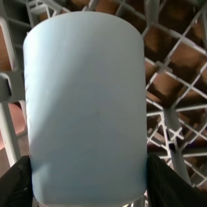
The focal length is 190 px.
The light-blue cup @ (86, 109) sits 7.5 centimeters from the camera.
Aiming the tool tip at the light-blue cup @ (86, 109) without moving forward requires 0.2 centimeters left and 3.7 centimeters up.
